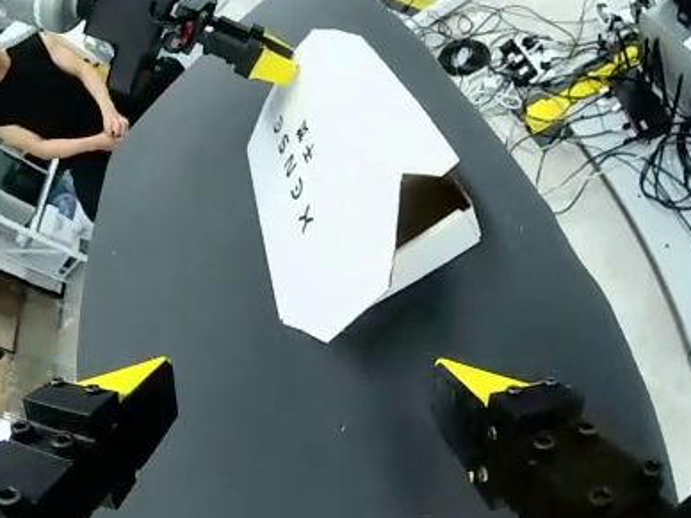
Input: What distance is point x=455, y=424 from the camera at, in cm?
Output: 10.0 centimeters
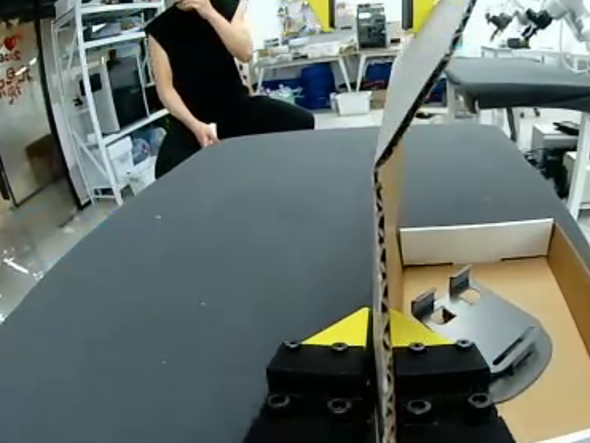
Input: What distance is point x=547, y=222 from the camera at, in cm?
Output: 22.3 centimeters
